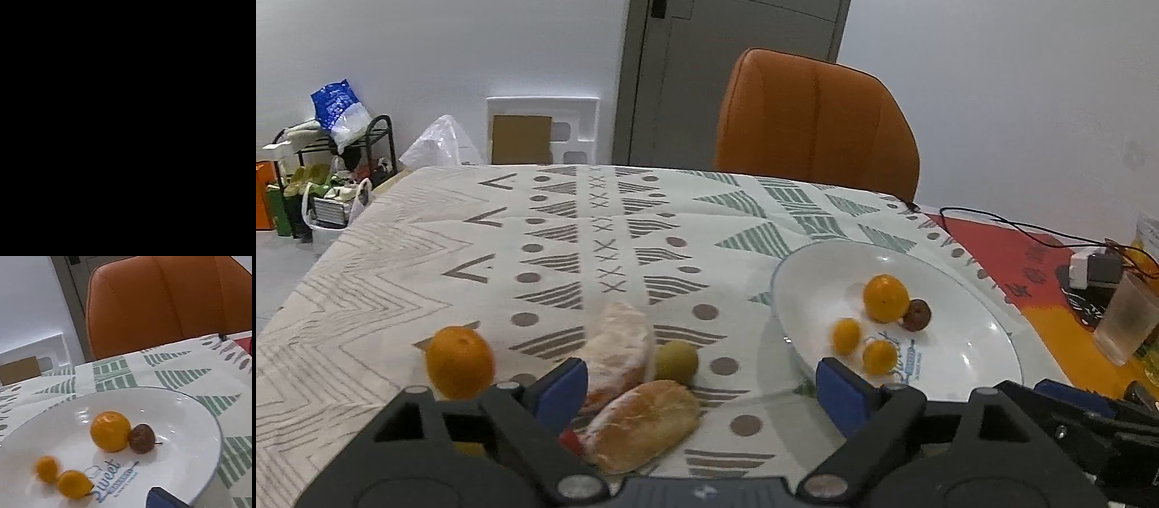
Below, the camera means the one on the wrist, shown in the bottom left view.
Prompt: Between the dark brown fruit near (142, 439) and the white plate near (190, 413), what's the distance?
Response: That's roughly 4.9 centimeters.

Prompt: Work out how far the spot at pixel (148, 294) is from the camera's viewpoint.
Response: About 77.8 centimeters.

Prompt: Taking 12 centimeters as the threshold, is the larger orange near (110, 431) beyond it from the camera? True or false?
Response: true

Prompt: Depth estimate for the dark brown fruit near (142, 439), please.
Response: It's 28.0 centimeters away.

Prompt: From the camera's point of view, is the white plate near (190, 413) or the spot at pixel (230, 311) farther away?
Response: It would be the spot at pixel (230, 311).

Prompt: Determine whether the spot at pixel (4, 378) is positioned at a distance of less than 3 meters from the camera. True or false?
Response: true

